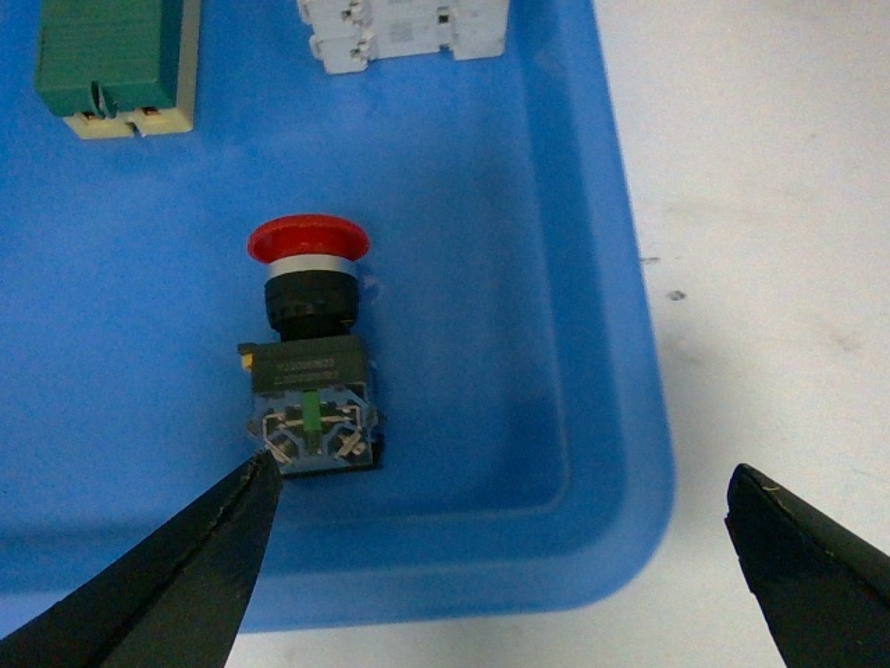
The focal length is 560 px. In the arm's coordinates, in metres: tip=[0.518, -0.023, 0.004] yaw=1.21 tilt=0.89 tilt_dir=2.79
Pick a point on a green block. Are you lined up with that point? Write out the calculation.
Green block: at (116, 63)
Going straight down, the gripper lands at: (471, 497)
Offset right in the image ≈ -0.122 m
Offset up in the image ≈ 0.137 m
Image right, in the arm's axes = (cos(yaw), sin(yaw)) = (cos(1.21), sin(1.21)) = (0.353, 0.936)
Image up, in the arm's axes = (-sin(yaw), cos(yaw)) = (-0.936, 0.353)
Move = offset right * image right + offset up * image up = -0.122 * (0.353, 0.936) + 0.137 * (-0.936, 0.353) = (-0.171, -0.066) m
Target = tip + move = (0.518, -0.023) + (-0.171, -0.066) = (0.347, -0.089) m
Distance to move = sqrt((-0.171)^2 + (-0.066)^2) = 0.183 m
Lined up (within 0.02 m)? 0.183 >= 0.02, so no
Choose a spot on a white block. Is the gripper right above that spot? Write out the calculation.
White block: at (405, 25)
Going straight down, the gripper lands at: (471, 497)
Offset right in the image ≈ -0.025 m
Offset up in the image ≈ 0.166 m
Image right, in the arm's axes = (cos(yaw), sin(yaw)) = (cos(1.21), sin(1.21)) = (0.353, 0.936)
Image up, in the arm's axes = (-sin(yaw), cos(yaw)) = (-0.936, 0.353)
Move = offset right * image right + offset up * image up = -0.025 * (0.353, 0.936) + 0.166 * (-0.936, 0.353) = (-0.164, 0.035) m
Target = tip + move = (0.518, -0.023) + (-0.164, 0.035) = (0.354, 0.012) m
Distance to move = sqrt((-0.164)^2 + 0.035^2) = 0.168 m
Lined up (within 0.02 m)? 0.168 >= 0.02, so no
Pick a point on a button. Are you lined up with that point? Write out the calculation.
Button: at (309, 350)
Going straight down, the gripper lands at: (471, 497)
Offset right in the image ≈ -0.047 m
Offset up in the image ≈ 0.037 m
Image right, in the arm's axes = (cos(yaw), sin(yaw)) = (cos(1.21), sin(1.21)) = (0.353, 0.936)
Image up, in the arm's axes = (-sin(yaw), cos(yaw)) = (-0.936, 0.353)
Move = offset right * image right + offset up * image up = -0.047 * (0.353, 0.936) + 0.037 * (-0.936, 0.353) = (-0.051, -0.031) m
Target = tip + move = (0.518, -0.023) + (-0.051, -0.031) = (0.467, -0.054) m
Distance to move = sqrt((-0.051)^2 + (-0.031)^2) = 0.060 m
Lined up (within 0.02 m)? 0.060 >= 0.02, so no
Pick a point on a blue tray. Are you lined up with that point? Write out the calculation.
Blue tray: at (556, 279)
Going straight down, the gripper lands at: (471, 497)
Offset right in the image ≈ 0.029 m
Offset up in the image ≈ 0.072 m
Image right, in the arm's axes = (cos(yaw), sin(yaw)) = (cos(1.21), sin(1.21)) = (0.353, 0.936)
Image up, in the arm's axes = (-sin(yaw), cos(yaw)) = (-0.936, 0.353)
Move = offset right * image right + offset up * image up = 0.029 * (0.353, 0.936) + 0.072 * (-0.936, 0.353) = (-0.057, 0.053) m
Target = tip + move = (0.518, -0.023) + (-0.057, 0.053) = (0.461, 0.030) m
Distance to move = sqrt((-0.057)^2 + 0.053^2) = 0.078 m
Lined up (within 0.02 m)? 0.078 >= 0.02, so no
